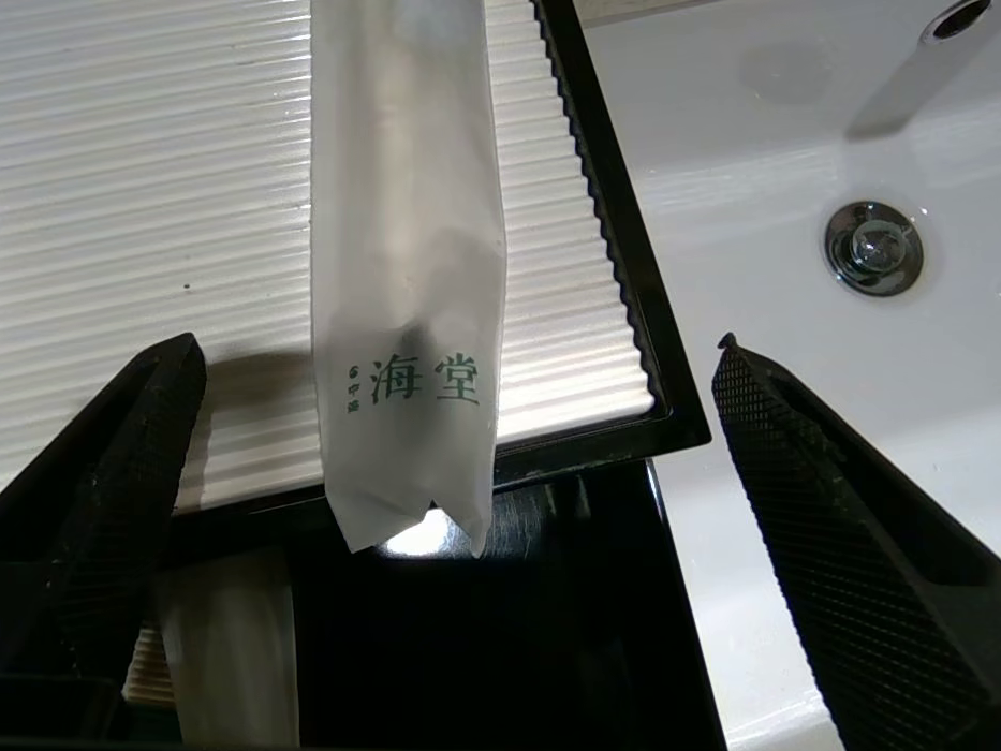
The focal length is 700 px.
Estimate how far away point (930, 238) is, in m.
0.367
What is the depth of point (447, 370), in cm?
11.7
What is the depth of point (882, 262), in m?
0.363
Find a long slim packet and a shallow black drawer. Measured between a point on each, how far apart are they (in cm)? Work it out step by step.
Long slim packet: at (408, 269), depth ≈ 13.2 cm
Shallow black drawer: at (488, 644), depth ≈ 18.0 cm
Gap across the image ≈ 9.0 cm
Depth gap = 18.0 − 13.2 = 4.8 cm
Distance = √(gap across the image² + depth gap²) = √(9.0² + 4.8²) = 10.2 cm
